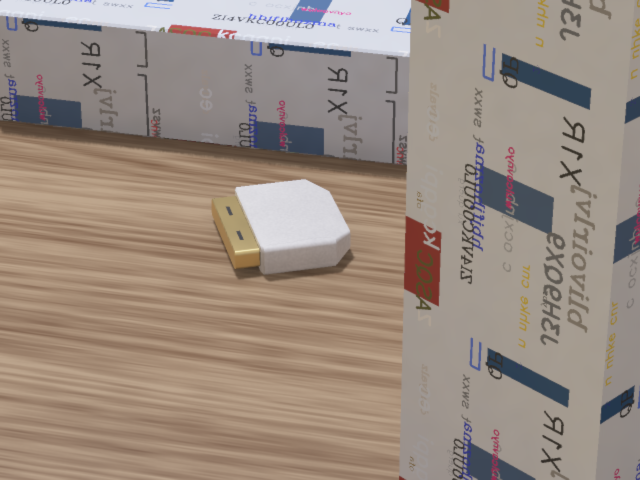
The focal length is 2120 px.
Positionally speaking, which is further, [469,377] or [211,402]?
[211,402]

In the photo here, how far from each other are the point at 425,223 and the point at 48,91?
0.25m

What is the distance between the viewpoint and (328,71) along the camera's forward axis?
0.67m

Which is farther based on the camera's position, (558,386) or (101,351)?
(101,351)

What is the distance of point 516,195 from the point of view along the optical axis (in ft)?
1.47

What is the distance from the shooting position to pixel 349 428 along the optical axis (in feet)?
1.81

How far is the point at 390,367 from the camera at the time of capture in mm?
576

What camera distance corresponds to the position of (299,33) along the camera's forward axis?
67.0cm

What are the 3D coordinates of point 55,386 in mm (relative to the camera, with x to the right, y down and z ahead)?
(-71, 39, 567)

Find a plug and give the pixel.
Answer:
(281, 227)

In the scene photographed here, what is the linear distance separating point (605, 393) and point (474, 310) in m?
0.04

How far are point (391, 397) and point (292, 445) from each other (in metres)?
0.03

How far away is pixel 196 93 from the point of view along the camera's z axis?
0.68 m

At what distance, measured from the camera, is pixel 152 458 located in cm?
53.9

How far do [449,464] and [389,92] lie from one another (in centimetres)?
19.6

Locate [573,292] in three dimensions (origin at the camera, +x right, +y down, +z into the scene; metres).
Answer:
(0.053, 0.011, 0.445)

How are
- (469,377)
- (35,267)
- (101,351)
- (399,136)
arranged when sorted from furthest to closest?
(399,136) → (35,267) → (101,351) → (469,377)

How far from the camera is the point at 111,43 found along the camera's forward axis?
679mm
